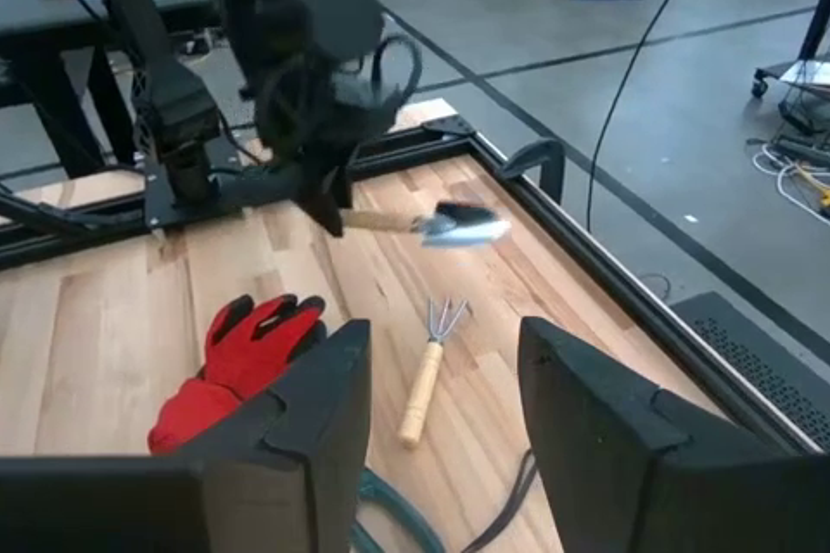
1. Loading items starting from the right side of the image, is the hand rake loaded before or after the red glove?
before
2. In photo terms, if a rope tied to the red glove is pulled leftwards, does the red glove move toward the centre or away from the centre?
away from the centre
